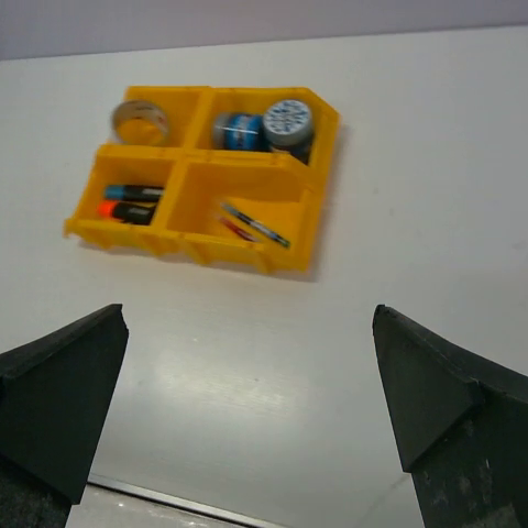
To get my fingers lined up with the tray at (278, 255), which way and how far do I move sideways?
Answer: Approximately 2.0 centimetres to the right.
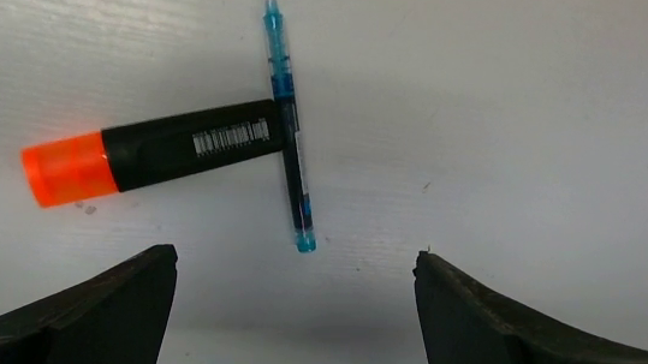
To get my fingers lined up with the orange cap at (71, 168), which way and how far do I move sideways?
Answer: Approximately 9.0 centimetres to the left.
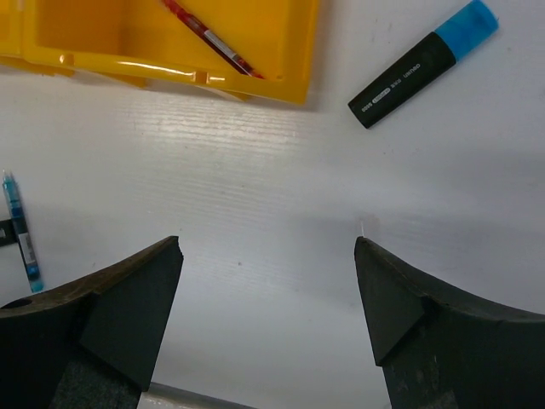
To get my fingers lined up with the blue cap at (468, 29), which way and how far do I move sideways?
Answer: Approximately 12.8 centimetres to the right.
